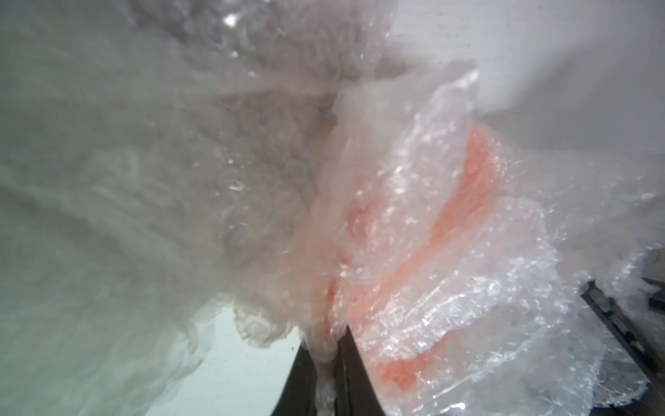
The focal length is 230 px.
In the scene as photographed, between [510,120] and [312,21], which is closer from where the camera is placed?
[312,21]

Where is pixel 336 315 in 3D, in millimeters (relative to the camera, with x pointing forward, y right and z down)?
(93, 3, 41)

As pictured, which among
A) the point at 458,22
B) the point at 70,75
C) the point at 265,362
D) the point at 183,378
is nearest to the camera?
the point at 70,75

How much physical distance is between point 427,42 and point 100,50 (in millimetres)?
126

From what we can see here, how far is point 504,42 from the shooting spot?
0.129m

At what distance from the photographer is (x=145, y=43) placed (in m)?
0.072

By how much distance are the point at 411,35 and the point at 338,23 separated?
4.0 cm

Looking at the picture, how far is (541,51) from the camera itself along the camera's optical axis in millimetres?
142

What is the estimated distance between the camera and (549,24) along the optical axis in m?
0.137

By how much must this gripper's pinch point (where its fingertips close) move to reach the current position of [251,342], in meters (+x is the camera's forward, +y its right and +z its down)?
(0.049, -0.048, 0.029)

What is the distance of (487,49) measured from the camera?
0.415 ft

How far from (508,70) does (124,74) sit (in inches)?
7.34

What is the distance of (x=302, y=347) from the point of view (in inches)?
3.12

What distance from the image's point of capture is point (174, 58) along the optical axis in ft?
0.243

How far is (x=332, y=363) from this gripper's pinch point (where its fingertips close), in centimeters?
2.0

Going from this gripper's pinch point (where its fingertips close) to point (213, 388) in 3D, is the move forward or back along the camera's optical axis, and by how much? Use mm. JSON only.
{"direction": "forward", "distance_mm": 56}

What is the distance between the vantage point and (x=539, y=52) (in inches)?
5.56

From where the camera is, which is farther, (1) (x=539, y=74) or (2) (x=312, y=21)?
(1) (x=539, y=74)

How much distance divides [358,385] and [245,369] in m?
0.126

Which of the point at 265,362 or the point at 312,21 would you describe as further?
the point at 265,362

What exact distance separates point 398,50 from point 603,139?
9.69 inches

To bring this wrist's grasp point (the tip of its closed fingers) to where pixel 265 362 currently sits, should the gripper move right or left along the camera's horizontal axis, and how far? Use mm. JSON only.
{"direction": "left", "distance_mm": 44}

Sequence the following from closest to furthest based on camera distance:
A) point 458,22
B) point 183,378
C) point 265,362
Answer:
point 458,22
point 183,378
point 265,362

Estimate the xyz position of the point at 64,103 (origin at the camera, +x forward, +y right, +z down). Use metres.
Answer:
(0.071, -0.081, -0.029)

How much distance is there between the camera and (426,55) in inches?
4.45

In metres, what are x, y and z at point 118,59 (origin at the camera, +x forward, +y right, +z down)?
(0.071, -0.065, -0.042)
